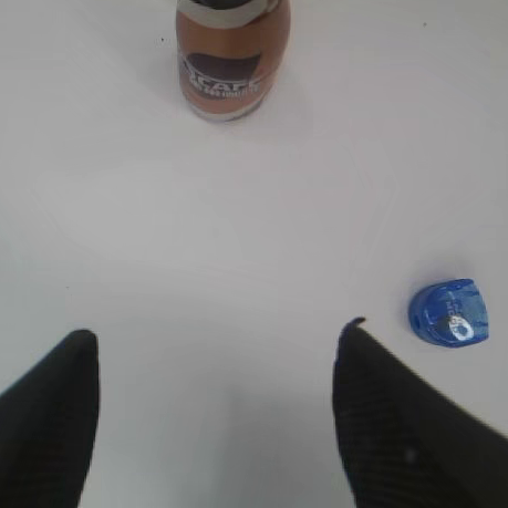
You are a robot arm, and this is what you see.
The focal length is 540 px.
Q1. Find the distance between the blue pencil sharpener and the camera.
A1. It's roughly 30.7 cm from the lens.

Q2. Sideways, where's the blue pencil sharpener compared to the fingertips?
A2. Approximately 13.3 cm to the right.

